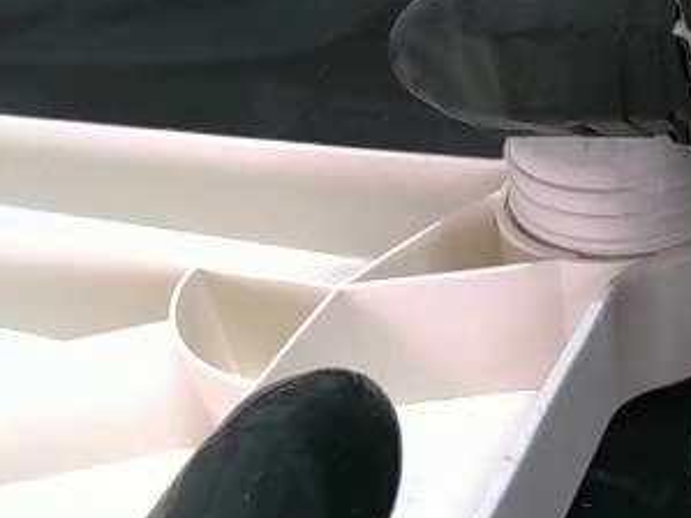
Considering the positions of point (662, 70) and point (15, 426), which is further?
point (15, 426)

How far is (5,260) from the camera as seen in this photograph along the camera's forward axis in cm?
24.7

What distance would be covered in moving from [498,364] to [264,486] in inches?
4.53

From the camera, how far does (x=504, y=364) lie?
0.182 m

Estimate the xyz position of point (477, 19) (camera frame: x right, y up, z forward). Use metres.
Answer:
(0.022, 0.039, 0.161)

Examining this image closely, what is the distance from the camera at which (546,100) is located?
0.157 meters

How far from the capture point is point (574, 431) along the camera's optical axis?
0.161m

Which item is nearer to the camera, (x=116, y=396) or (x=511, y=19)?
(x=511, y=19)

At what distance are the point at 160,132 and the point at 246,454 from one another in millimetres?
194

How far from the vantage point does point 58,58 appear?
0.410 meters

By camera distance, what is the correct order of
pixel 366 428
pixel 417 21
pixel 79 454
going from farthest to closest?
pixel 79 454
pixel 417 21
pixel 366 428

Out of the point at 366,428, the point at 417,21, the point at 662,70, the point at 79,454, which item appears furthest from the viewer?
the point at 79,454

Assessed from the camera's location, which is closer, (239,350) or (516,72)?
(516,72)

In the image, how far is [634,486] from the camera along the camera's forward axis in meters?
0.171

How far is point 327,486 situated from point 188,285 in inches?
5.01

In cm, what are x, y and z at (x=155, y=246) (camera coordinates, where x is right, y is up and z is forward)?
(-4.4, 0.2, 24.0)

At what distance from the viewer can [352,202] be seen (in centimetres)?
22.9

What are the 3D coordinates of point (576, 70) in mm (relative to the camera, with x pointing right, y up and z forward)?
(36, 29, 149)

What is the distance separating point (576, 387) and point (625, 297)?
0.023 meters

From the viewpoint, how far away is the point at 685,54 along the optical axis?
134mm

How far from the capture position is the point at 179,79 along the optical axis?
1.201 ft

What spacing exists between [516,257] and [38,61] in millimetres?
285

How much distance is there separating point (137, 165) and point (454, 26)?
12.4 centimetres
